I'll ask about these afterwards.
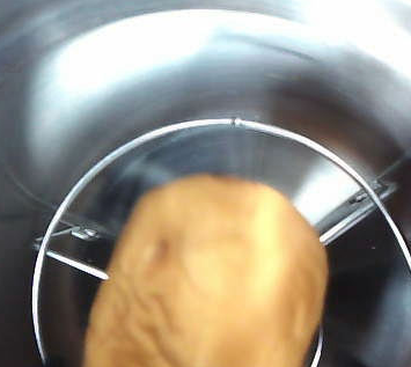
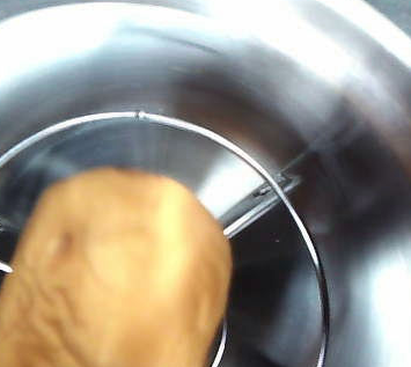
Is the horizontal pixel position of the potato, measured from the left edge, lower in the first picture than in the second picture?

no

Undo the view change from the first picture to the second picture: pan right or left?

left

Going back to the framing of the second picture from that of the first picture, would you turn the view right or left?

right

